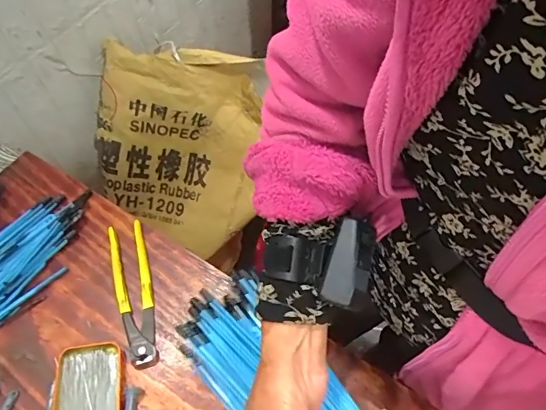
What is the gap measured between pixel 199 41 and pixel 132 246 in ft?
3.762

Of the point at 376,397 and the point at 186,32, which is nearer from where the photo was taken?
the point at 376,397

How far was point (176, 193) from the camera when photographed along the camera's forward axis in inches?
47.86

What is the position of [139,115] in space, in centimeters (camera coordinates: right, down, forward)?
(-34.6, -23.2, 109.3)

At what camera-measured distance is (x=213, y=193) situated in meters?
1.202

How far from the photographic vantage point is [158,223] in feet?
4.010

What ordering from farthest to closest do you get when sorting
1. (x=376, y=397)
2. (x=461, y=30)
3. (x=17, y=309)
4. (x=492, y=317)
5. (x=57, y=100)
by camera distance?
(x=57, y=100) > (x=17, y=309) > (x=376, y=397) > (x=492, y=317) > (x=461, y=30)

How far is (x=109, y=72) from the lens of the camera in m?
1.034

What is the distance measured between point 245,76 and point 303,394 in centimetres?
87.6

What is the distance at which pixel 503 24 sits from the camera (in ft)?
0.565

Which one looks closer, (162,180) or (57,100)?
(57,100)

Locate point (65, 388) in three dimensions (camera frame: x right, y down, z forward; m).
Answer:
(-0.260, 0.230, 0.528)

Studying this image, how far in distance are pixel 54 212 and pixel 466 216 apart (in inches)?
23.81

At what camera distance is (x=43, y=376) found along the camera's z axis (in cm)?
54.4

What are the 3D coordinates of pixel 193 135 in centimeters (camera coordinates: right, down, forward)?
(-21.9, -19.1, 116.4)

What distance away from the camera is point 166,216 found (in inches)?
48.17

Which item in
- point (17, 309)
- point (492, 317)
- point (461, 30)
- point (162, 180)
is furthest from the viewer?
point (162, 180)

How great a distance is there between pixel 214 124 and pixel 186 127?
0.077 m

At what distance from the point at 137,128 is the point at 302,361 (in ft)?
3.027

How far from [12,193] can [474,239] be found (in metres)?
0.691

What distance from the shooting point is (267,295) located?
0.343 meters

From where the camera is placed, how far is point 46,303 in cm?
59.0
